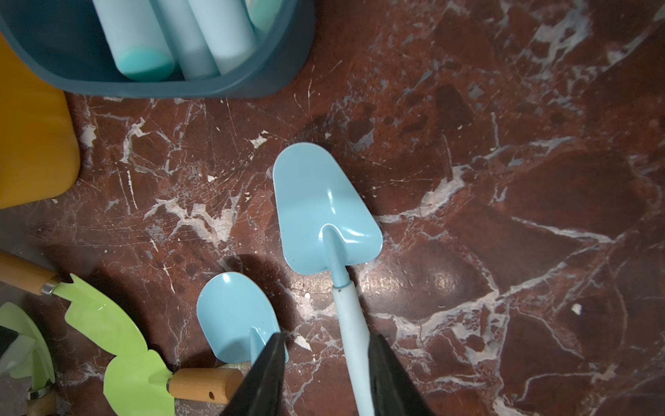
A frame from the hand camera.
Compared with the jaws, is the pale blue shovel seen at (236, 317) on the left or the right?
My answer: left.

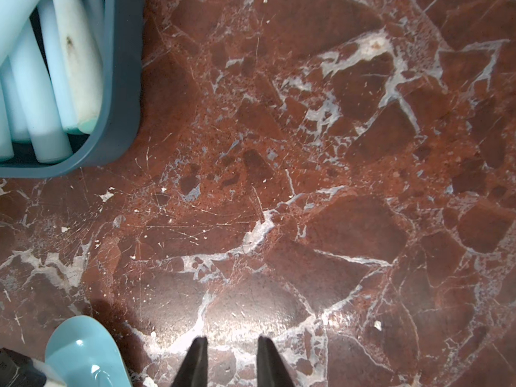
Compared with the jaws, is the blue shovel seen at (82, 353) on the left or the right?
My answer: left.

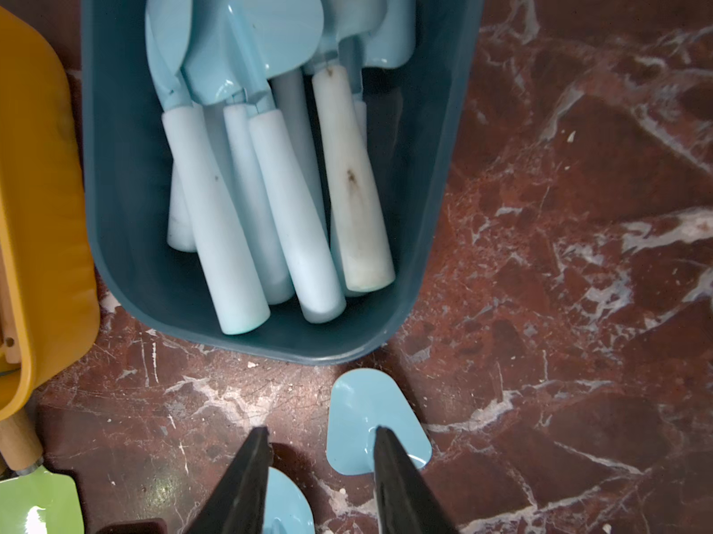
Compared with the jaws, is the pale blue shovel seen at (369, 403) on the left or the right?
My answer: right.

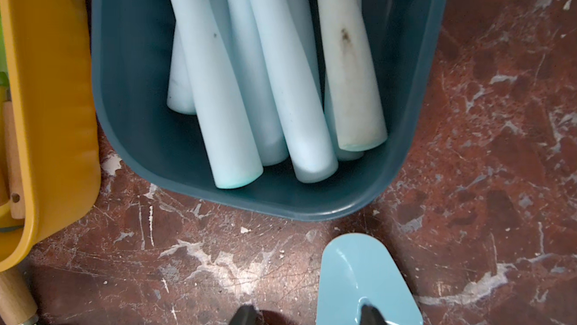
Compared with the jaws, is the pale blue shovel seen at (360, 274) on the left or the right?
My answer: right.

